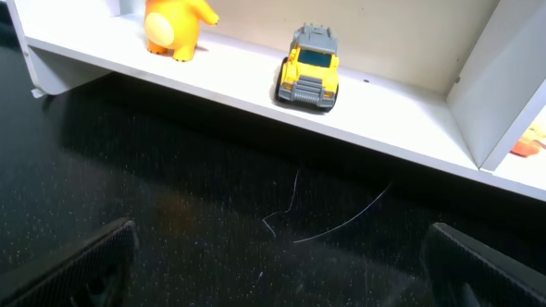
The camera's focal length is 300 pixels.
Input: What depth would a depth sensor at the camera report for the truck at pixel (310, 67)? A rough figure will do.
Output: ~293 millimetres
Input: what is distance between the spot at (43, 167) and the truck at pixel (310, 67)
A rough figure will do.
Output: ~298 millimetres
Input: Need depth of the spot at (539, 72) from the camera. A rough figure will do.
Output: ~247 millimetres
